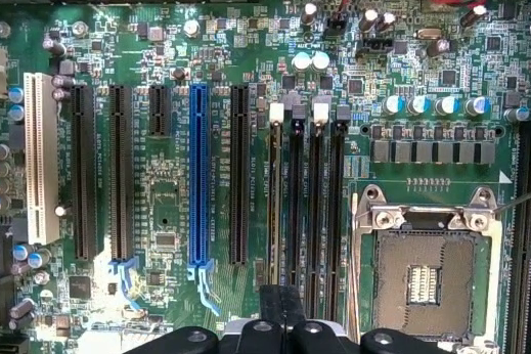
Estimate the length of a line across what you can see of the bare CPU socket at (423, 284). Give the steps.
Real span ≈ 4.8 cm
Edges: (376, 283), (471, 286)
Span in pixels = √((471 - 376)² + (286 - 283)²) = 95 px
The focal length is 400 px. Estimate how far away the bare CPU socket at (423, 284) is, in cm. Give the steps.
Depth = focal length · real span / span in pixels = 400 · 4.8 / 95 = 20.2 cm
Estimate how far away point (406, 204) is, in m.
0.202
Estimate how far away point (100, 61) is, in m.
0.204
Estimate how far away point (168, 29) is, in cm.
20.2
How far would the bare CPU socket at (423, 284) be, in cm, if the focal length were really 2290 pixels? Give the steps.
Depth = focal length · real span / span in pixels = 2290 · 4.8 / 95 = 115.7 cm
